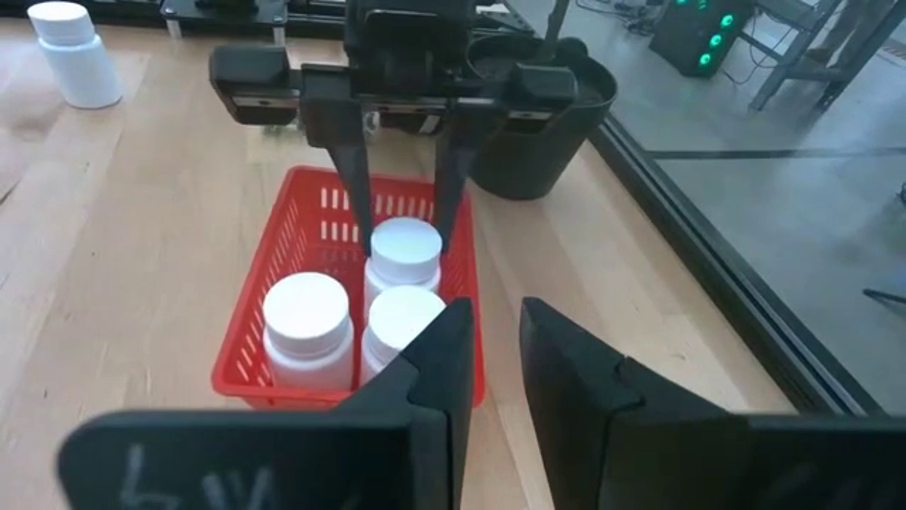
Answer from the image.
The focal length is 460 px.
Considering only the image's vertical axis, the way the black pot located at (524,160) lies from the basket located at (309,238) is up.
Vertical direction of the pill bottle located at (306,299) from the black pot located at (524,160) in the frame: down
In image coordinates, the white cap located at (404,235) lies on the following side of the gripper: left.
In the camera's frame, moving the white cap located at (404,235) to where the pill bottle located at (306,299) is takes 3.8 cm left, 2.9 cm down and 3.4 cm back.
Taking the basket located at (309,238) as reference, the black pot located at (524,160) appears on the right side in the photo.
